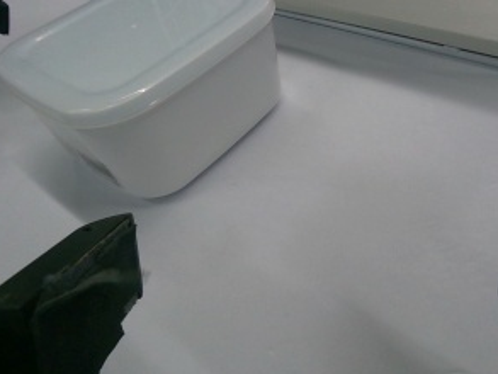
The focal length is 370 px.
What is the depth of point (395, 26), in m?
0.25
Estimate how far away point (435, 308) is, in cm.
14.2
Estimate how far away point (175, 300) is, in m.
0.16
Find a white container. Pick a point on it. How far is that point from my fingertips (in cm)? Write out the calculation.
Where the fingertips would meet: at (315, 225), depth ≈ 11.2 cm
White container: at (143, 75), depth ≈ 14.9 cm
Forward = object depth − fingertip depth = 14.9 − 11.2 = 3.7 cm
Right of the fingertips ≈ -6.7 cm
Down from the fingertips ≈ -5.8 cm
Total distance = √(forward² + right² + down²) = √(3.7² + (-6.7)² + (-5.8)²) = 9.6 cm
